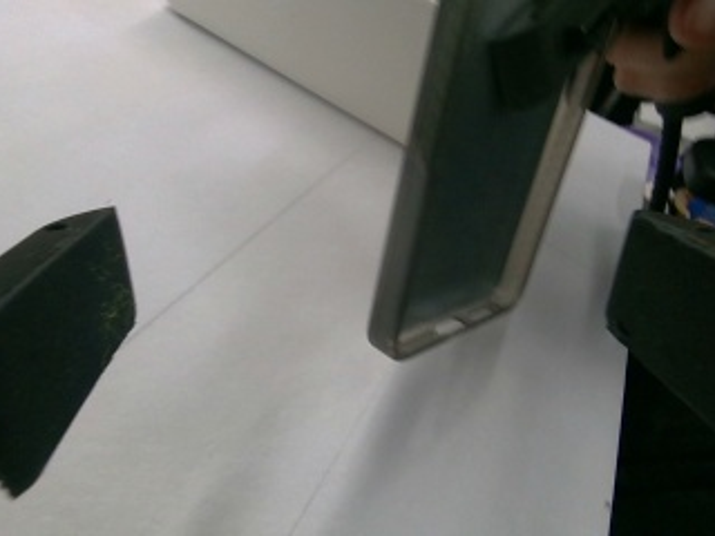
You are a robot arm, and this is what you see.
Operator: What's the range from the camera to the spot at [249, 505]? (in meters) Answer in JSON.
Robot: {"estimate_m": 0.163}
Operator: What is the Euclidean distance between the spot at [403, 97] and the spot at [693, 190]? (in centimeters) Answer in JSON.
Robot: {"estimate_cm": 21.9}
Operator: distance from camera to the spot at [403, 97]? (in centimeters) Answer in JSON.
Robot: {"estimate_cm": 31.0}
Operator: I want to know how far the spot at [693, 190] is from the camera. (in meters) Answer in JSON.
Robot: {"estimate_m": 0.349}
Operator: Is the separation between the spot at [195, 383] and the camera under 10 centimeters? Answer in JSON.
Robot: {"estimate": false}
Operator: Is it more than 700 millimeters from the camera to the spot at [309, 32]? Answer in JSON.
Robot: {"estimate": false}
